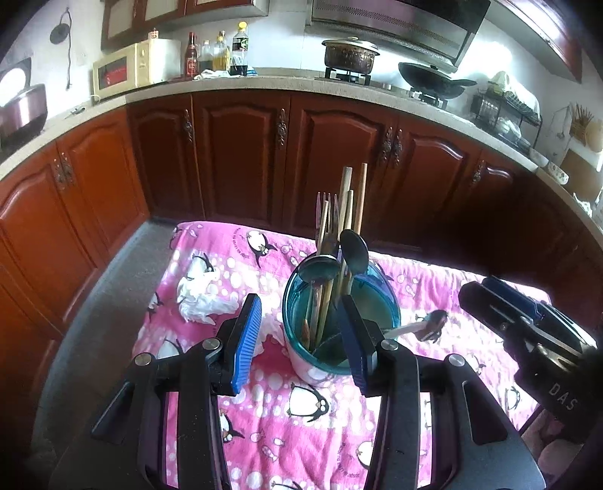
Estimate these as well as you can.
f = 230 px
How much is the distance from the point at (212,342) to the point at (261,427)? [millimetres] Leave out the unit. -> 218
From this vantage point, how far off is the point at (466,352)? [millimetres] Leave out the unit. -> 289
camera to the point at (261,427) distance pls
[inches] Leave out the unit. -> 8
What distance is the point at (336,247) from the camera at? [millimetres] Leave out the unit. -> 222
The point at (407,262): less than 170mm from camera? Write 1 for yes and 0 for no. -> 0
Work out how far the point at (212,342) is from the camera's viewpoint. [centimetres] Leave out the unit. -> 8
